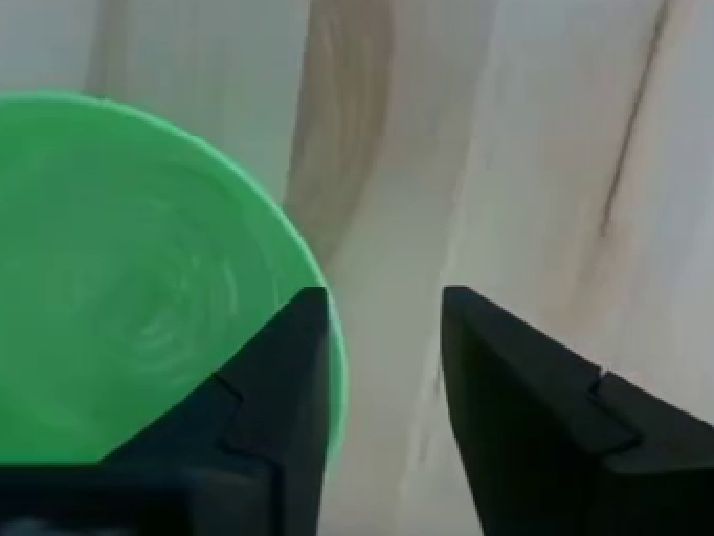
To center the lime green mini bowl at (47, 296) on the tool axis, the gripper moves 8.8 cm to the left and 3.0 cm down.
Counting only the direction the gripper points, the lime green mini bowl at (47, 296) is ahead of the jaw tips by 6.6 cm.
